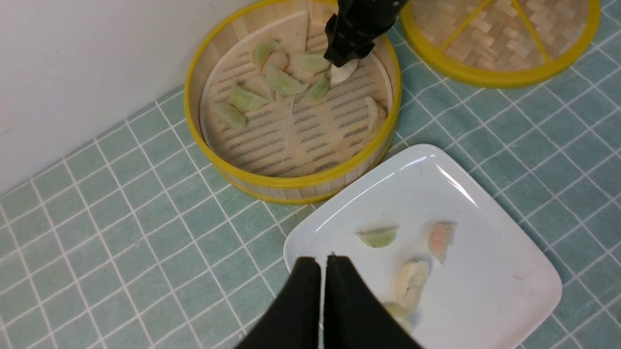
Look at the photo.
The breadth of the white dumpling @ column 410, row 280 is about 31 mm.
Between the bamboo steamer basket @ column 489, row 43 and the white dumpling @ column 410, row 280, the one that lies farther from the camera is the bamboo steamer basket.
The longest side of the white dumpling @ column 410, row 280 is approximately 51 mm.
